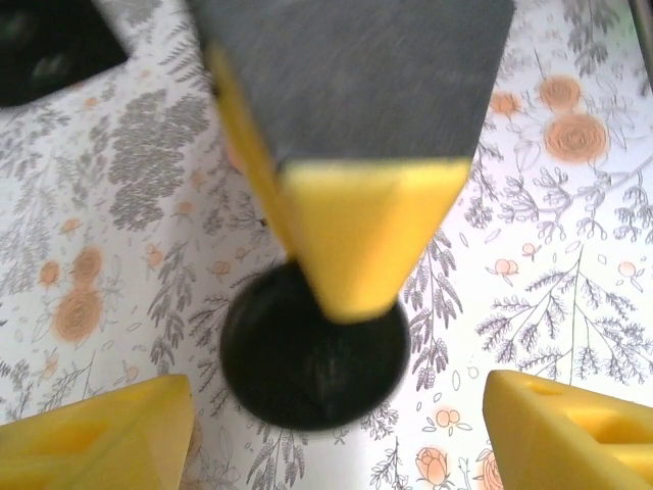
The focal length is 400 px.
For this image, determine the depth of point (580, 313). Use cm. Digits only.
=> 23.4
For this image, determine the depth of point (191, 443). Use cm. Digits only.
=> 26.1
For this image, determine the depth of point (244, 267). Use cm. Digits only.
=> 30.0
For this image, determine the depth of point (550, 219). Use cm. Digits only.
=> 25.7
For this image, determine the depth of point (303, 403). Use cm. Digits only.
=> 9.1
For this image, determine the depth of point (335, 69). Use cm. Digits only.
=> 6.5
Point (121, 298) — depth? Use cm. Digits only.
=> 31.7
